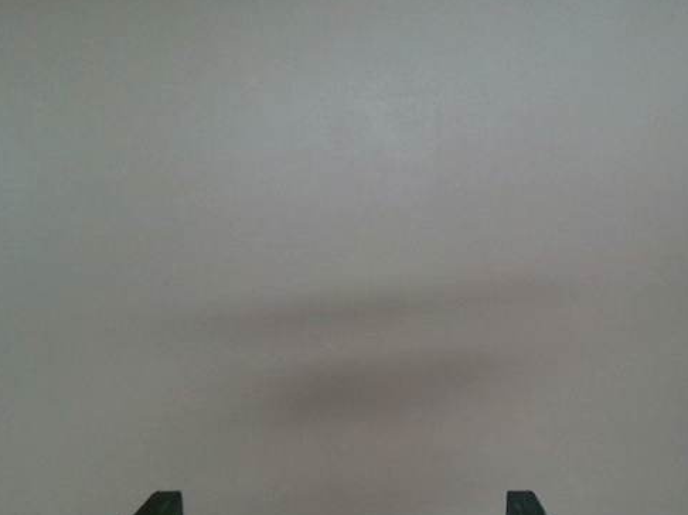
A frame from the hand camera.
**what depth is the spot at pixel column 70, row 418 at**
0.620 m

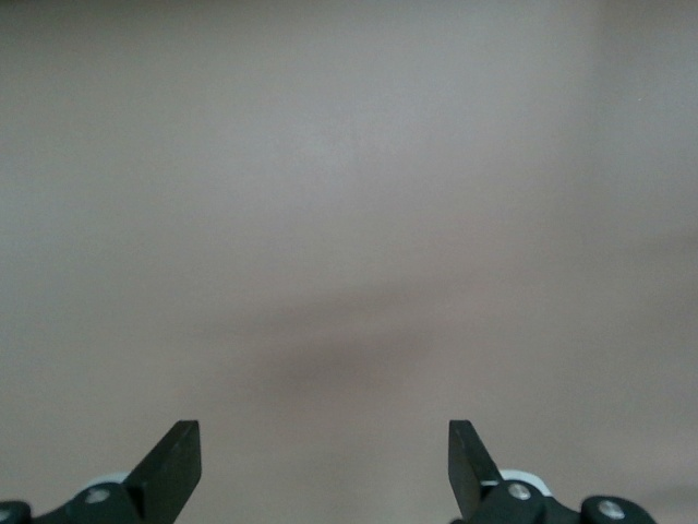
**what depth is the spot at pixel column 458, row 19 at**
0.569 m

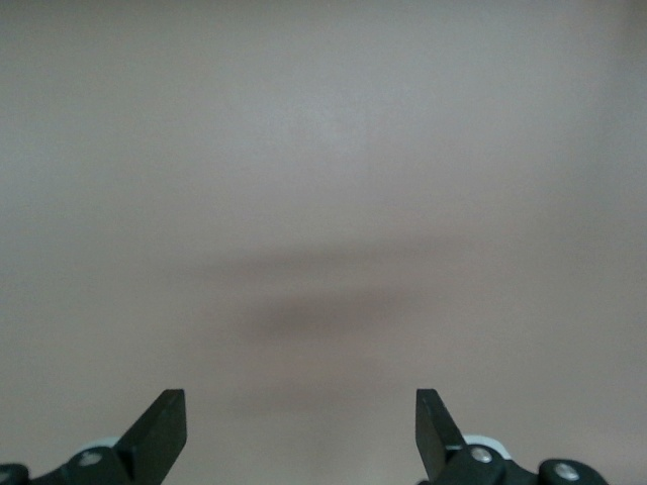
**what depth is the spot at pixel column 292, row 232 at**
0.583 m

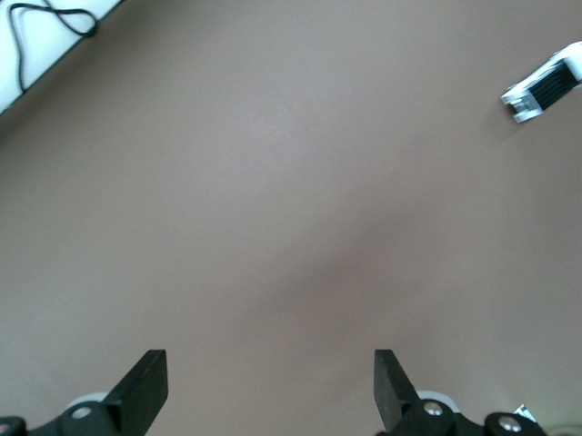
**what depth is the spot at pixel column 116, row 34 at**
0.529 m

